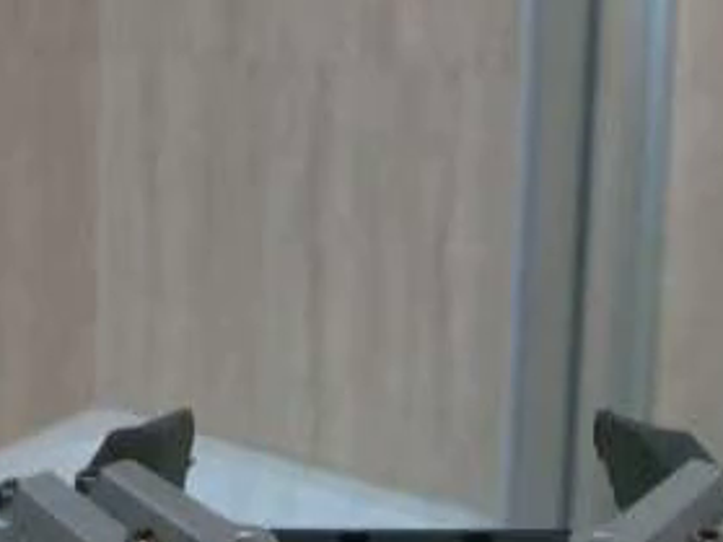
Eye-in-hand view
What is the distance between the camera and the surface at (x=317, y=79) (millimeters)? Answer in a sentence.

In camera coordinates, the surface at (x=317, y=79) has a depth of 1208 millimeters.

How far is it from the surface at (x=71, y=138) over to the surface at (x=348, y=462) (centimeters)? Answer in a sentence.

Between the surface at (x=71, y=138) and the surface at (x=348, y=462), the distance is 57.5 centimeters.

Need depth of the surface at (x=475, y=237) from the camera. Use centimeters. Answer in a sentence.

The camera is separated from the surface at (x=475, y=237) by 113.6 centimeters.

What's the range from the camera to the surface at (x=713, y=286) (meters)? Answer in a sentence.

The z-distance from the camera to the surface at (x=713, y=286) is 1.034 meters.

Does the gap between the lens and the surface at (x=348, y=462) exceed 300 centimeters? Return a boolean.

False

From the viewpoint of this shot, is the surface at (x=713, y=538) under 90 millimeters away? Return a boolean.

False

